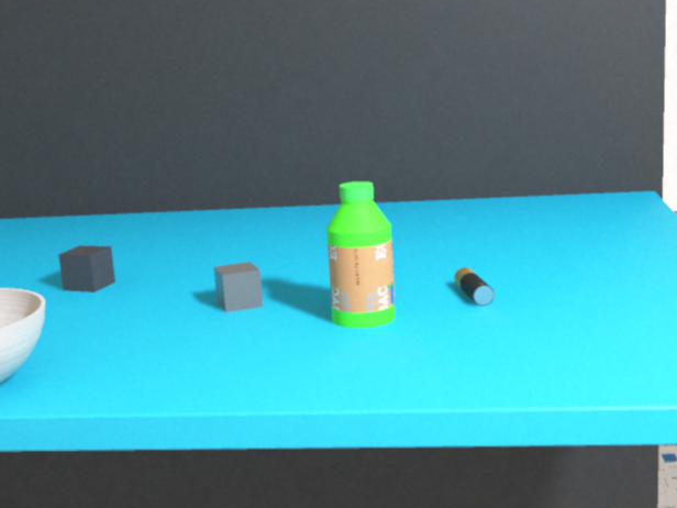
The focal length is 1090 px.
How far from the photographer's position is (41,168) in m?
1.593

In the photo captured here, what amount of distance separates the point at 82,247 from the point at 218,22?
462 mm

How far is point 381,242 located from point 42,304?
11.90 inches

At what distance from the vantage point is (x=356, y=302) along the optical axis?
0.985m

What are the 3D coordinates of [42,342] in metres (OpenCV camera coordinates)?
(-0.277, 0.083, 1.006)

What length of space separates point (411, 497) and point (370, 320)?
29.42 inches

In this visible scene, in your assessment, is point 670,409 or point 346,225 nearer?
point 670,409

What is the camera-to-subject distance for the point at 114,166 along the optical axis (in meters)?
1.581

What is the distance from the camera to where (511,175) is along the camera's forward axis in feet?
5.014

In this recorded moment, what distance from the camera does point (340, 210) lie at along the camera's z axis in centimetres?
98.6

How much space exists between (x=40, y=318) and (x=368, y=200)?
30.7cm

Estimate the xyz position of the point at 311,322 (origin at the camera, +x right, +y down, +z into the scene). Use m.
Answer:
(-0.025, 0.064, 1.016)

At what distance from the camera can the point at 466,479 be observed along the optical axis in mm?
1646

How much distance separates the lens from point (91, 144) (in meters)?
1.577

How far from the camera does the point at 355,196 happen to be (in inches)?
38.42

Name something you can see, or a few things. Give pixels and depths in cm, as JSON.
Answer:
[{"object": "battery", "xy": [474, 286], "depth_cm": 103.7}, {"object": "cube", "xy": [237, 286], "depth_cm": 106.4}, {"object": "block", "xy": [87, 268], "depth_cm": 116.6}]
